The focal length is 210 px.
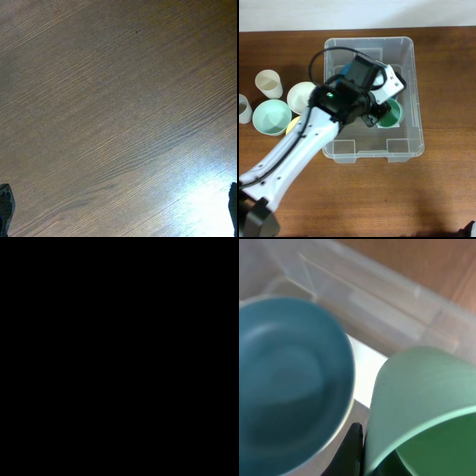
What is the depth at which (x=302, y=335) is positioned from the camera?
0.288 m

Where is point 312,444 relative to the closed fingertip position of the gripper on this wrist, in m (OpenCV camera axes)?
(-0.049, 0.053, 0.121)

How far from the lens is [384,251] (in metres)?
0.332

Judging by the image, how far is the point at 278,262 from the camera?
1.162 feet

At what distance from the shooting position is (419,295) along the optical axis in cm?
31.0

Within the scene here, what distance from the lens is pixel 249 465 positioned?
223 millimetres

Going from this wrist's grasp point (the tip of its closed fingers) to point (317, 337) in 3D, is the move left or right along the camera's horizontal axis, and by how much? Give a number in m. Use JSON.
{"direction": "left", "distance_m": 0.056}

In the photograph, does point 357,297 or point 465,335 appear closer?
point 465,335

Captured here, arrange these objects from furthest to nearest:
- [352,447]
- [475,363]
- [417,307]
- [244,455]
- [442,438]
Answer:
[417,307]
[475,363]
[244,455]
[442,438]
[352,447]

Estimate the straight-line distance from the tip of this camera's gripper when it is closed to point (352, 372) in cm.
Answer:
13.3

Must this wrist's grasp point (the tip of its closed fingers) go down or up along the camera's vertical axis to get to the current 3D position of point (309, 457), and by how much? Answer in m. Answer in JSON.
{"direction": "down", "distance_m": 0.059}

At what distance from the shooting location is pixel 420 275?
315mm

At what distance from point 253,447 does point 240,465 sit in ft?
0.079

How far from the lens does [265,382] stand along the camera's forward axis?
28.6 cm

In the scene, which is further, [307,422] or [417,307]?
[417,307]

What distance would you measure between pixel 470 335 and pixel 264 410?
11.47 inches

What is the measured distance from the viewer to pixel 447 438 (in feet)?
0.398

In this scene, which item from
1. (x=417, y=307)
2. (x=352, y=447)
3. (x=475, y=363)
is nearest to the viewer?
(x=352, y=447)

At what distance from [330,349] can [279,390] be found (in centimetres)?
8.7

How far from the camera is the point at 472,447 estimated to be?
110mm

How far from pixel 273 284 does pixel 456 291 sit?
0.281 m

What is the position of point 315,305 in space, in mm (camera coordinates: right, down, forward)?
(-51, -63, 263)

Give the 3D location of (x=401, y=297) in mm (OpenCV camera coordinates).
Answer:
(66, -88, 313)

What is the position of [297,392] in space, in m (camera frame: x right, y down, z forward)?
(-0.075, 0.044, 0.275)

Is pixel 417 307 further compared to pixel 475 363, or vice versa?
pixel 417 307

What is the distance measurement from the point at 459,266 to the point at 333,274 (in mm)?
192

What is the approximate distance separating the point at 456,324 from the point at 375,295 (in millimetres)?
124
